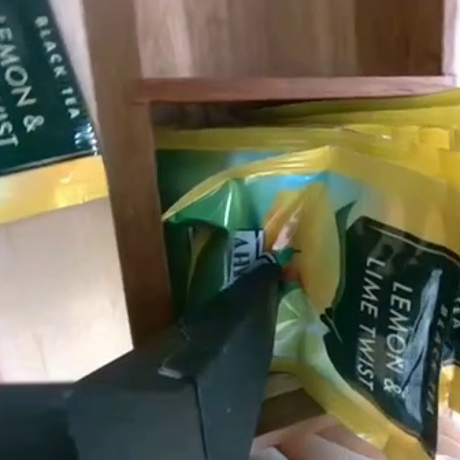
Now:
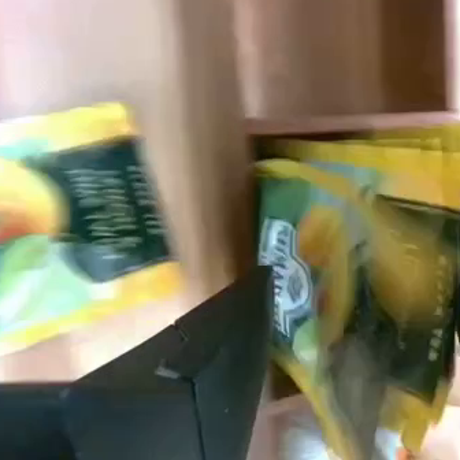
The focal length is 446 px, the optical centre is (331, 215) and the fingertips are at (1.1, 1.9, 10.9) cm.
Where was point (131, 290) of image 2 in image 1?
[37, 190]
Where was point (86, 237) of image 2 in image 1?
out of view
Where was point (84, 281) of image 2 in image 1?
out of view
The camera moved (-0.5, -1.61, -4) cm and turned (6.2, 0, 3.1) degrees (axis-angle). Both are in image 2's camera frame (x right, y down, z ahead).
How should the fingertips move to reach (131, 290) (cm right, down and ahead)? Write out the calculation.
Match in image 1: (37, 190)
Lens distortion: small
With the camera's turn undone = (37, 190) rotated by (-6.2, 0, -3.1) degrees = (37, 254)
Parallax in x = 37 - 131 = -94 px
Pixels from centre = 37 - 331 = -294 px
Depth = (focal length × move right - pixels from centre × move ahead) / parallax = (446 × (-0.5) - (-294) × (-4)) / (-94) = (-223 - 1176) / (-94) = -1399 / (-94) = 14.9 cm
Right of the camera = (x - centre x) × depth / focal length = (131 - 331) × 14.9 / 446 = -6.7 cm
Down from the camera = (y - centre y) × depth / focal length = (290 - 215) × 14.9 / 446 = 2.5 cm
From the fingertips = (right, down, depth) - fingertips = (-6.7, 2.5, 14.9) - (1.1, 1.9, 10.9) = (-7.8, 0.6, 4.0) cm
Between the fingers? no
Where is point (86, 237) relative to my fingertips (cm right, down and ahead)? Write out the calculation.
Match in image 1: out of view, so can't triangulate
Depth by eye ≈ 14.6 cm
Right of the camera = (x - centre x) × depth / focal length = (86 - 331) × 14.6 / 446 = -8.0 cm
Down from the camera = (y - centre y) × depth / focal length = (237 - 215) × 14.6 / 446 = 0.7 cm
From the fingertips = (right, down, depth) - fingertips = (-8.0, 0.7, 14.6) - (1.1, 1.9, 10.9) = (-9.1, -1.2, 3.7) cm
Between the fingers? no
